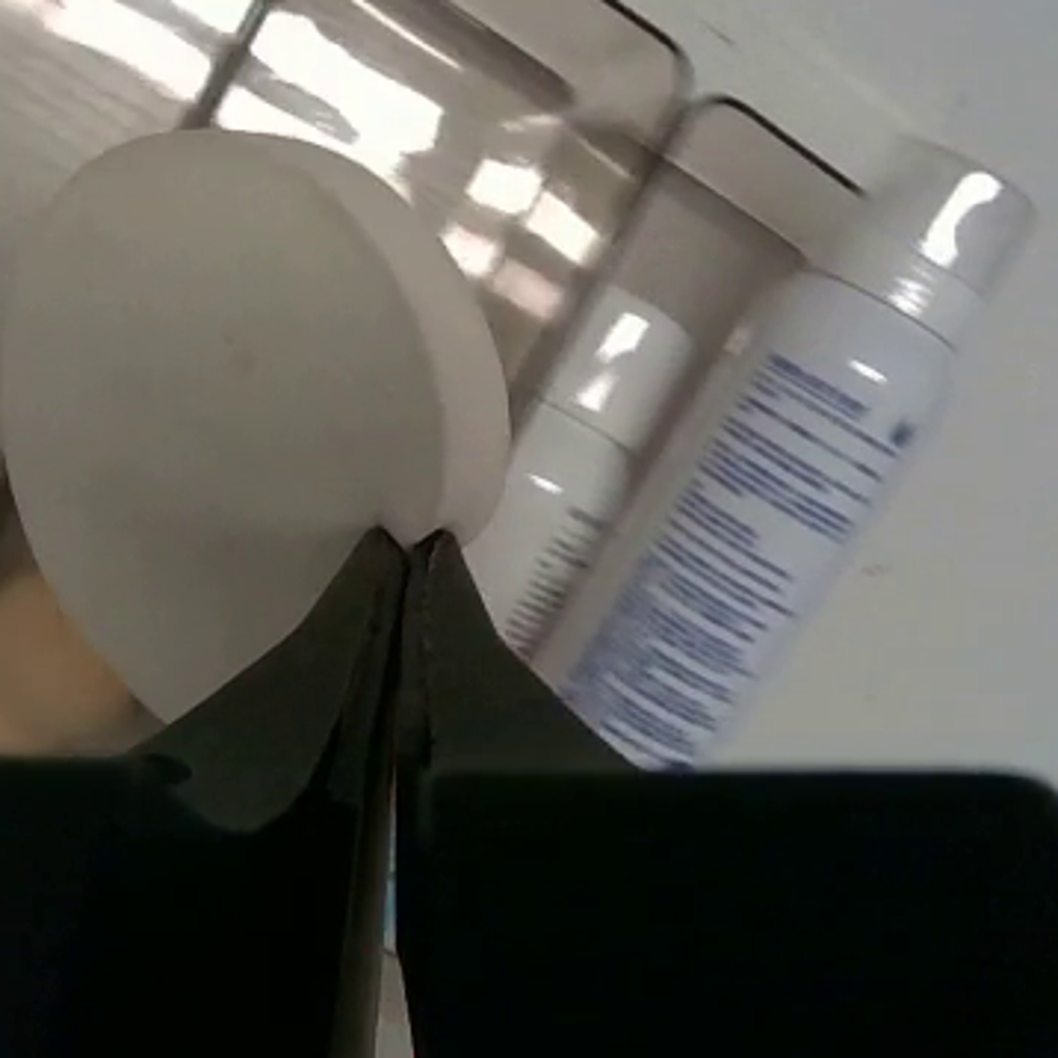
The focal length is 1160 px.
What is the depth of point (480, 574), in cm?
25.3
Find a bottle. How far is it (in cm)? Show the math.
Pixel: (817, 412)
Endpoints: (702, 397), (877, 508)
Span in the image = √((877 - 702)² + (508 - 397)²) = 207 px
Actual span ≈ 4.0 cm
Distance from the camera = focal length · actual span / span in the image = 1160 · 4.0 / 207 = 22.4 cm
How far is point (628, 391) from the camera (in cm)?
26.1
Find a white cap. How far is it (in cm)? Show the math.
Pixel: (625, 359)
Endpoints: (588, 427), (653, 308)
Span in the image = √((653 - 588)² + (427 - 308)²) = 136 px
Actual span ≈ 3.1 cm
Distance from the camera = focal length · actual span / span in the image = 1160 · 3.1 / 136 = 26.4 cm
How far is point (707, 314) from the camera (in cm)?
30.5
